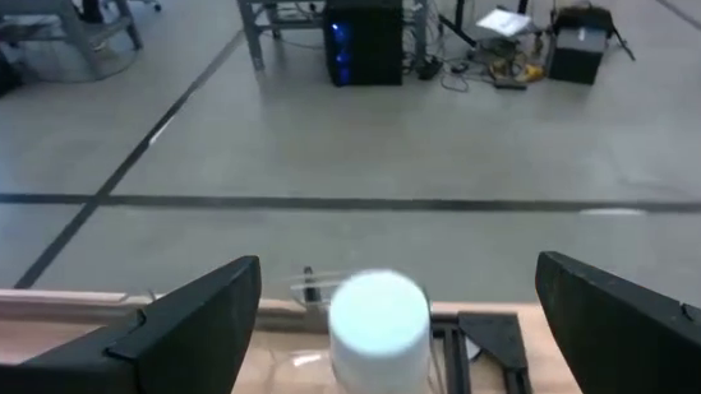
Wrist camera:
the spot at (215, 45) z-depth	3.402 metres
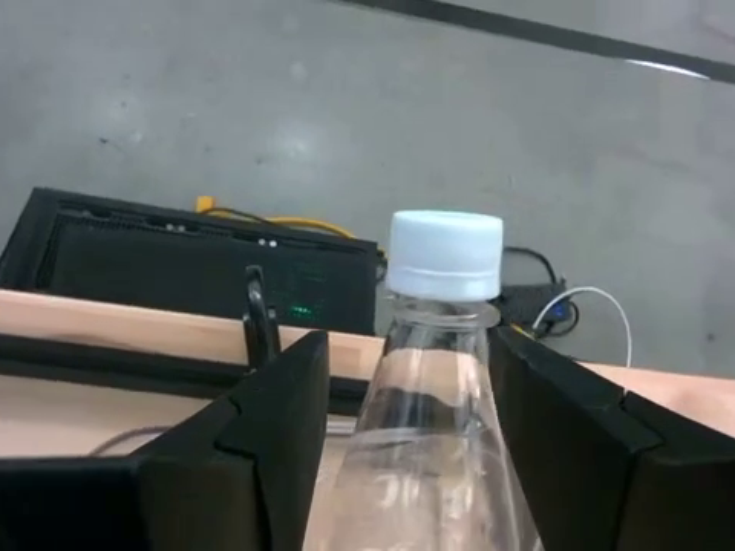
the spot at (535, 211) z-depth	1.322 metres
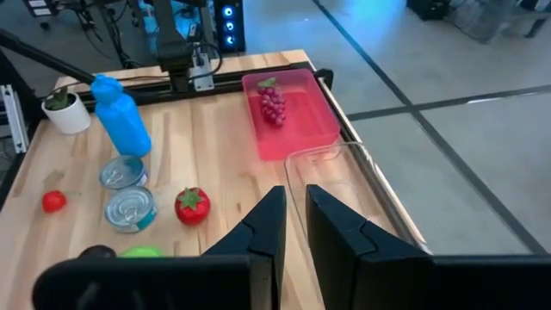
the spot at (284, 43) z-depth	2.710 metres
